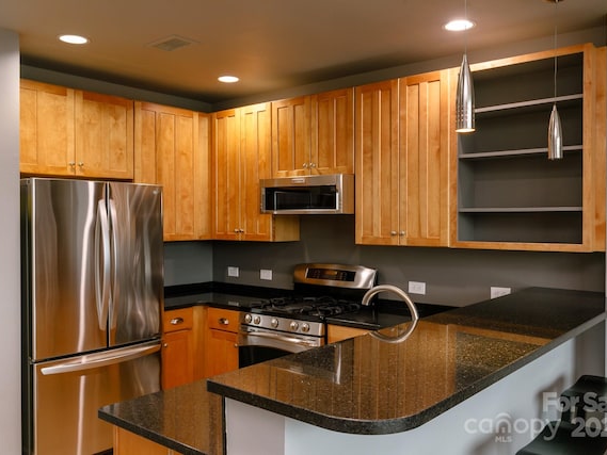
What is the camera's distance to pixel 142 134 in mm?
4105

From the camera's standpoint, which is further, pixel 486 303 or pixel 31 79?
pixel 31 79

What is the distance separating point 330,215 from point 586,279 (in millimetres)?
1874

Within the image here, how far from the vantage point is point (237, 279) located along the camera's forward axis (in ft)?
16.1

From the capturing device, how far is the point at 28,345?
313 cm

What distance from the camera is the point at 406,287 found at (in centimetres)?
377

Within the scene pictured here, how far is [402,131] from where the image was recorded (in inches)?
134

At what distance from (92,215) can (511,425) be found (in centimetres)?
260

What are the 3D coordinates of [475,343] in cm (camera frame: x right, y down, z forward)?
(61, 41, 189)

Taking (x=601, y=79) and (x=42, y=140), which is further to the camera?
(x=42, y=140)

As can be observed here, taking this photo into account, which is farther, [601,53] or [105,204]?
[105,204]

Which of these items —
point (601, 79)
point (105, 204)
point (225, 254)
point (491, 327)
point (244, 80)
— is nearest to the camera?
point (491, 327)

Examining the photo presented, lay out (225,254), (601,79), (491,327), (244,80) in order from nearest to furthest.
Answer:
(491,327) < (601,79) < (244,80) < (225,254)

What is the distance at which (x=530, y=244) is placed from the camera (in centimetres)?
289

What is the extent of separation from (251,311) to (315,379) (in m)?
2.43

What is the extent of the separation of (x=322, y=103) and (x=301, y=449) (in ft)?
9.41

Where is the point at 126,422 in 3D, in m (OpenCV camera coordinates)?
(-0.57, 0.62, 1.72)

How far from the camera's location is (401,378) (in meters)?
1.47

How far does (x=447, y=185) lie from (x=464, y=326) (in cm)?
120

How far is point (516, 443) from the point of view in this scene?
2439 millimetres

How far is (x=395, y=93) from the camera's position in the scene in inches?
136

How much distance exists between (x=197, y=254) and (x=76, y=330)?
71.3 inches

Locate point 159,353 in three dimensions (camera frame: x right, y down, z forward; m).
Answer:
(-1.00, 0.88, 3.74)
